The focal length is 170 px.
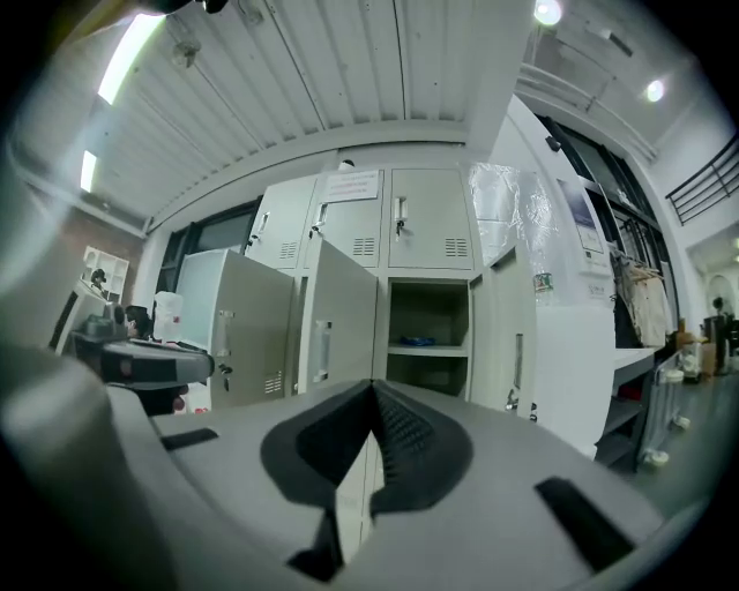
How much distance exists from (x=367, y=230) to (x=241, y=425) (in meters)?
0.581

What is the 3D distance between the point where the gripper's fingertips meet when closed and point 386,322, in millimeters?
387

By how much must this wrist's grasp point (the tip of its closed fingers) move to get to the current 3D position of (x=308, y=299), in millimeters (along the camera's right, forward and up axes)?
(-101, 173, 48)

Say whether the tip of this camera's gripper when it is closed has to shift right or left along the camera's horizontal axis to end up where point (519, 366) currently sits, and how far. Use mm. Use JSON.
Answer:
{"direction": "right", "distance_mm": 246}

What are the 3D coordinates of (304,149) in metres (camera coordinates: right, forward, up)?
(-0.644, 1.277, 1.370)

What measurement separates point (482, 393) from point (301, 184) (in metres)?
0.989

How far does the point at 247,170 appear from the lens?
55.32 inches

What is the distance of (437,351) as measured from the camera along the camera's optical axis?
469mm

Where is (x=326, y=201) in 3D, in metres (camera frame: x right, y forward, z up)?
(-0.183, 0.613, 0.368)

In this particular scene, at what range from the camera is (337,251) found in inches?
13.36

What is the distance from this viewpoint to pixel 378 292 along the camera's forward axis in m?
0.512

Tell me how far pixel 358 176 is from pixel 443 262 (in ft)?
1.577

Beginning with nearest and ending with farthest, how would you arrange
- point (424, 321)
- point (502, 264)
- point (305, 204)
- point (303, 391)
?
point (303, 391)
point (502, 264)
point (305, 204)
point (424, 321)

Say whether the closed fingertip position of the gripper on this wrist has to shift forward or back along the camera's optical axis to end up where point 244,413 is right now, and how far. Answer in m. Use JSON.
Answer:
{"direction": "back", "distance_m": 0.057}

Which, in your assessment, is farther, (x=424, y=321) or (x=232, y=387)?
(x=424, y=321)

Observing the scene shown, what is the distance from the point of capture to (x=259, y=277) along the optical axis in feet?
1.424

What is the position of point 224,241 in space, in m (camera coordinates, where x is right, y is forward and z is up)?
(-1.955, 1.827, 0.719)

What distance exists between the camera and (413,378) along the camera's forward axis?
32.70 inches

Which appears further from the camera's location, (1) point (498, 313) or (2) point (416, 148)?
(2) point (416, 148)

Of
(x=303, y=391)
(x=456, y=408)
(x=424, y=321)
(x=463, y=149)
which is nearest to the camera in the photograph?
(x=456, y=408)

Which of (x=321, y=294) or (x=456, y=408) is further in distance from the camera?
(x=321, y=294)

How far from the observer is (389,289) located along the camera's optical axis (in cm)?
51.6

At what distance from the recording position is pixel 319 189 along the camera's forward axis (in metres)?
0.636

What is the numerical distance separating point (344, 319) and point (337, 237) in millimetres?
336

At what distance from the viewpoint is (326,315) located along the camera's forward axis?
30.5cm

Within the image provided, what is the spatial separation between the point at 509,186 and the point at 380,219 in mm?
604

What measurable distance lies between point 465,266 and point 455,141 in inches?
54.73
